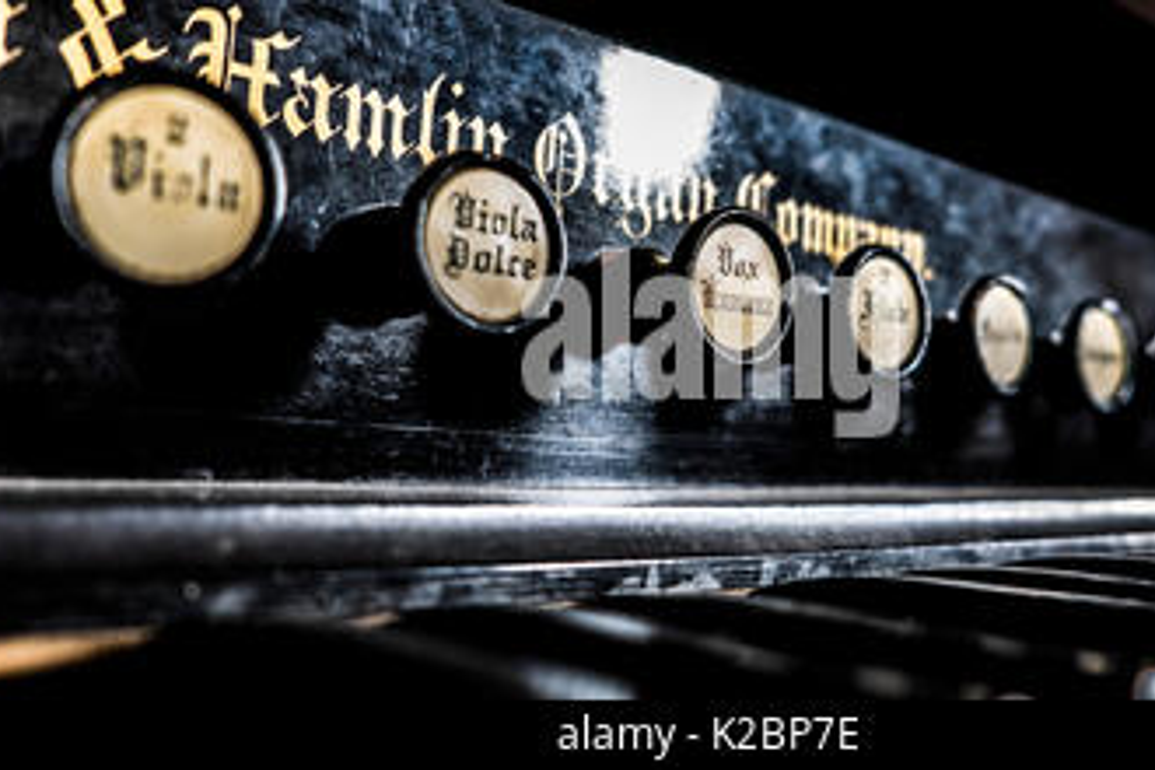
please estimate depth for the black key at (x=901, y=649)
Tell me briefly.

Approximately 193 mm.

